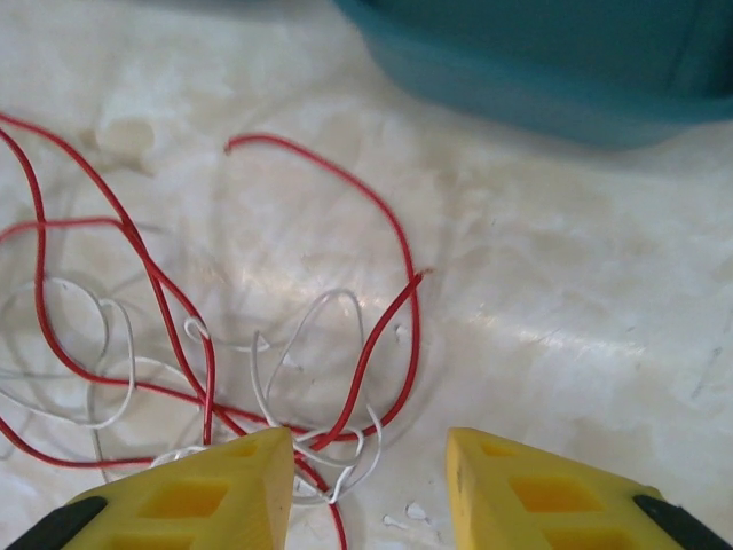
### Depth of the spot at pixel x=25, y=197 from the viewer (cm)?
Looks like 21.5 cm.

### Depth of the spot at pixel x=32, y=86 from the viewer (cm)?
Looks like 21.7 cm.

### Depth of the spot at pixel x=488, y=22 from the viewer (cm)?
Looks like 18.4 cm.

